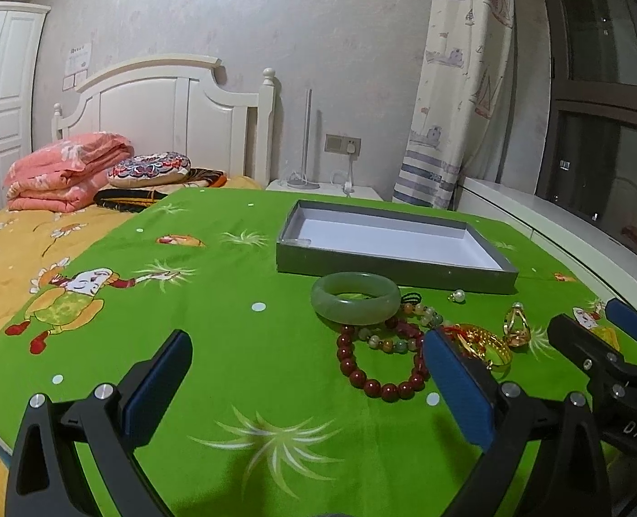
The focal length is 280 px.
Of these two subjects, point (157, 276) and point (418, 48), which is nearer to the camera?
point (157, 276)

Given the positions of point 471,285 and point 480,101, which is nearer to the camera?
point 471,285

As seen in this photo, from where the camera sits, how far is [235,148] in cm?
125.4

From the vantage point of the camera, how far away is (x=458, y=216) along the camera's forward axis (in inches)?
22.55

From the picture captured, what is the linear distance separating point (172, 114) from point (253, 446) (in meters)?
1.505

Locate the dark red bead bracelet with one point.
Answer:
(380, 365)

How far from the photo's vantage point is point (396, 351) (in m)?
0.205

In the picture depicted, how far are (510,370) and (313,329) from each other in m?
0.178

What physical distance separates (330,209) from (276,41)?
1.174m

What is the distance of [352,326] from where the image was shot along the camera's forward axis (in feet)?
0.707

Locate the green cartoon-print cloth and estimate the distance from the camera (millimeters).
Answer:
(227,363), 177 millimeters

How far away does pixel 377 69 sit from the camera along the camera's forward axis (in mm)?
1120

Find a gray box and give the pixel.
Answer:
(399,268)

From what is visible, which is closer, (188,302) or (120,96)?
(188,302)

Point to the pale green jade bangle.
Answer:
(355, 296)

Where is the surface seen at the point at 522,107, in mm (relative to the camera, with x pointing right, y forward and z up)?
(782, 730, 561)

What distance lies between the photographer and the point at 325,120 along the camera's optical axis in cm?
124.2

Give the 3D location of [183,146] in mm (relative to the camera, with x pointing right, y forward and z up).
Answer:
(-688, 1238, 577)

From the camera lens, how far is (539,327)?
0.768ft

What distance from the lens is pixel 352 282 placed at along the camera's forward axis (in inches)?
10.43

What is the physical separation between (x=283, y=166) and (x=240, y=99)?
1.338 feet
